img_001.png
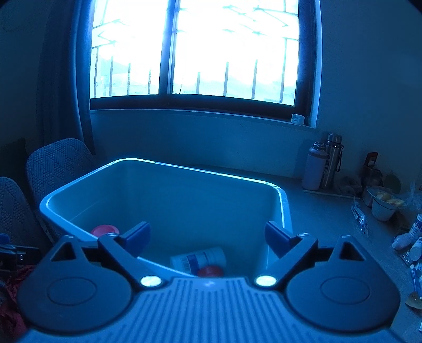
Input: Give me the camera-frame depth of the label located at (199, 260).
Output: Around 30.8 cm.
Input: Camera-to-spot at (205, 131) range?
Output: I'd say 83.6 cm.
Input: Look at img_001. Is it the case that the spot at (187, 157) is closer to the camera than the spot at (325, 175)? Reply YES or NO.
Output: NO
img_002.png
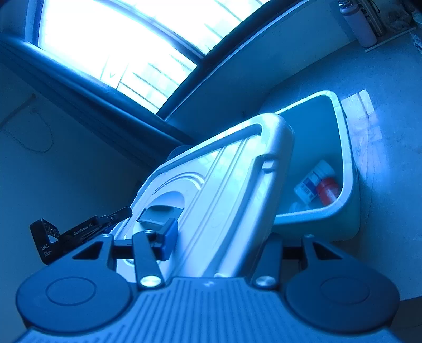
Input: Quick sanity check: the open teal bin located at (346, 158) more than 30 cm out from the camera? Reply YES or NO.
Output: NO
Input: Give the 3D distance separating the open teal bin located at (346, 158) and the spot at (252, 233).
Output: Around 16.7 cm.
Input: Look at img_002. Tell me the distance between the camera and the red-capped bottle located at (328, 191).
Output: Depth: 32.0 cm.
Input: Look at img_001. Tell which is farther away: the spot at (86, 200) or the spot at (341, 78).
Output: I think the spot at (341, 78).
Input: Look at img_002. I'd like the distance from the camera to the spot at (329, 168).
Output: Looks like 33.6 cm.
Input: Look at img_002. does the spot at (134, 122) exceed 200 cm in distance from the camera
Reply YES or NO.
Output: NO
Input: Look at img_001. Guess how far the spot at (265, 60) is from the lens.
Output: Around 83.0 cm.
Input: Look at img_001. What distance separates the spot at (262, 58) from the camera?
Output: It's about 82.9 cm away.
